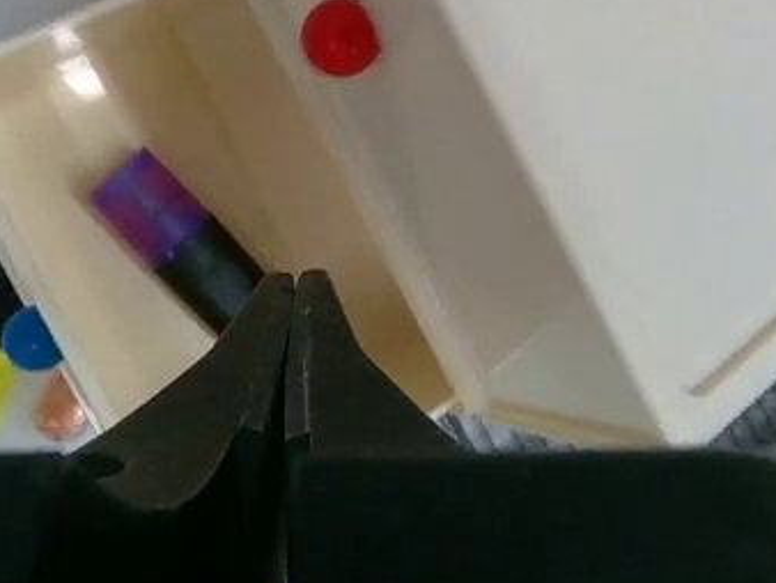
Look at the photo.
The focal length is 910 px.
**which is tinier in reality, the purple cap at (145,203) or the red knob at (338,35)?**
The red knob.

**In the camera view, which way is the purple cap at (145,203) from the red knob at (338,35): left or right?**
Left.

**To put the red knob at (338,35) at the purple cap at (145,203), which way in the frame must it move? Answer with up or down.**
Down.

